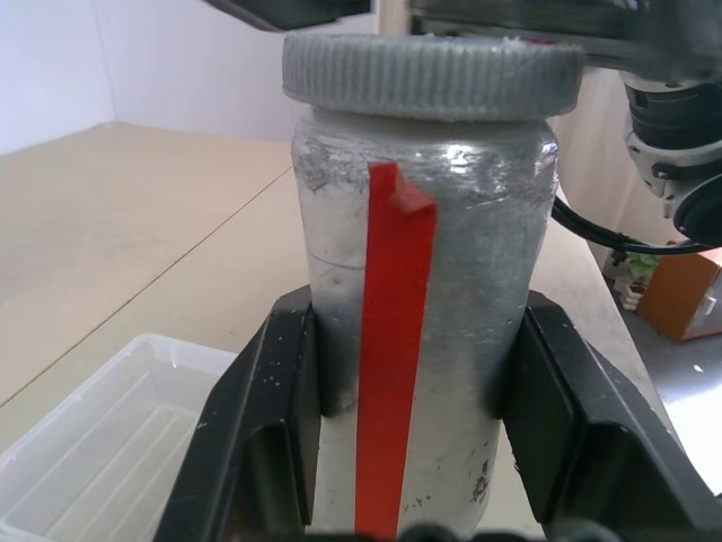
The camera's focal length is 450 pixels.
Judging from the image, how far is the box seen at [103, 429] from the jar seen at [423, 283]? 0.226 metres
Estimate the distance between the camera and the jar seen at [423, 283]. 0.064 metres
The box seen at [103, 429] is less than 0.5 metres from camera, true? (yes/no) yes
